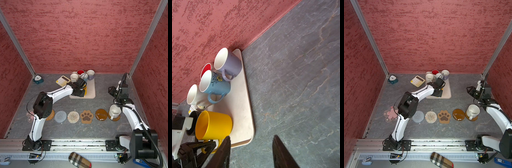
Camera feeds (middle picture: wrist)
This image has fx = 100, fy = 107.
> Is the tray at <245, 97> rightward of where the gripper currently is? Yes or no?
no
> Is 18 centimetres more than the distance from the fingertips to the blue mug at <217, 87>? Yes or no?
no
> Is the tray at <245, 97> beyond where the jaws end up after a 11 centimetres advance along their pointing direction? Yes or no?
yes
> What lateral correction lines the TCP up with the yellow mug at <216, 125>? Round it.
10 centimetres to the left
> How much distance separates the camera from the yellow mug at <216, 125>? Round it.
30 centimetres
